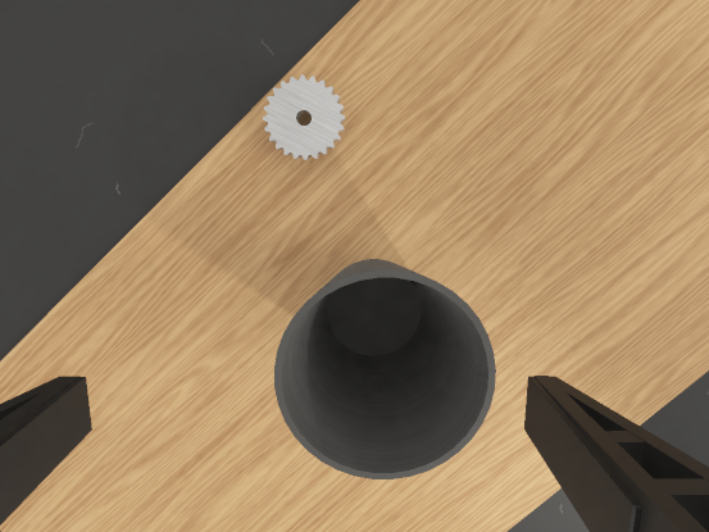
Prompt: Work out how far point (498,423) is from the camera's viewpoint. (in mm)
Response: About 315mm from the camera.

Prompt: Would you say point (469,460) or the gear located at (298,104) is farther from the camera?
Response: Point (469,460) lies farther out.

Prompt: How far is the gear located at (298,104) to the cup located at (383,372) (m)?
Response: I get 0.160m.

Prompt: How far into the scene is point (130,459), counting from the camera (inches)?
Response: Looks like 12.5in.

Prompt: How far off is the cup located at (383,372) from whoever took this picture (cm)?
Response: Depth: 28.2cm.

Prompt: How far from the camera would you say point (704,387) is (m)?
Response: That's 0.313m.

